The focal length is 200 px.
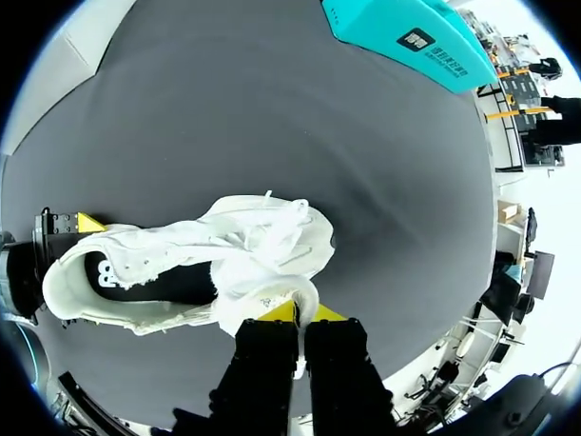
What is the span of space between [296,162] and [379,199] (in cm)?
12.7

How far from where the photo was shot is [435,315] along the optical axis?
12.91 inches

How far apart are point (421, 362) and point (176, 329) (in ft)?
9.107

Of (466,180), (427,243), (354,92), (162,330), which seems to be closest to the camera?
(162,330)

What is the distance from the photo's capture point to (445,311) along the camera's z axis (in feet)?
1.129

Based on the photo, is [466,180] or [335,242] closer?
[335,242]

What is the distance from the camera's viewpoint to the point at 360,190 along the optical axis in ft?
0.807

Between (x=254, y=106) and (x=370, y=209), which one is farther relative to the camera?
(x=370, y=209)

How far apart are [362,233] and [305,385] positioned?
265 mm

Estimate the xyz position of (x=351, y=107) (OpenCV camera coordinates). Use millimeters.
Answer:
(81, -154, 236)

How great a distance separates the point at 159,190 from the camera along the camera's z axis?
181 mm

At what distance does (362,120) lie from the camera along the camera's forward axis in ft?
0.795

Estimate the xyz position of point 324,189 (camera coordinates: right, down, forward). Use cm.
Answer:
(4.0, -3.3, 23.2)

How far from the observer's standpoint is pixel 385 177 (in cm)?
25.7

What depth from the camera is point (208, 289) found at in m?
0.201

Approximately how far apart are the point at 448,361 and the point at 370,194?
3.832m

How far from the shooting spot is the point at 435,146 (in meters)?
0.292
